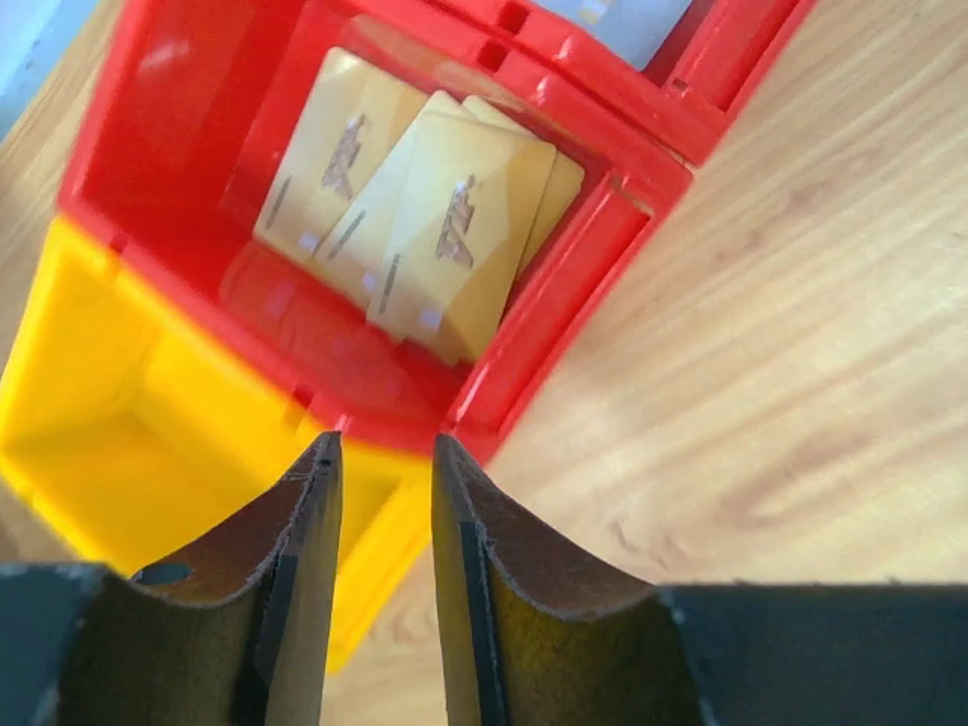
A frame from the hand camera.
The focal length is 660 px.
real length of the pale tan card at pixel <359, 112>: 85 millimetres
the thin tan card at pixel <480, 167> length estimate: 85 millimetres
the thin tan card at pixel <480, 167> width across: 52 millimetres
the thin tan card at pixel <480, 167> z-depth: 242 millimetres
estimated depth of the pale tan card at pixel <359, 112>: 261 millimetres
